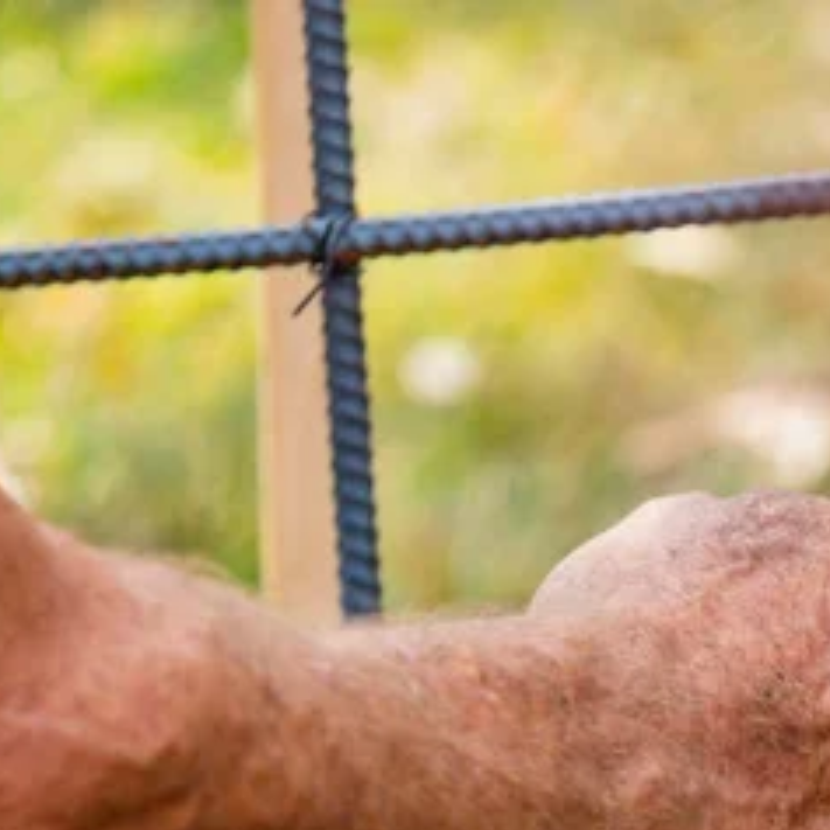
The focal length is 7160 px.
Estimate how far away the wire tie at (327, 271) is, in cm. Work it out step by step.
Endpoints: (321, 215), (295, 318)
Physical span ≈ 2.2 cm
Apparent span = sqrt((321 - 295)^2 + (318 - 215)^2) = 106 px
Distance = focal length * physical span / apparent span = 7160 * 2.2 / 106 = 148.6 cm
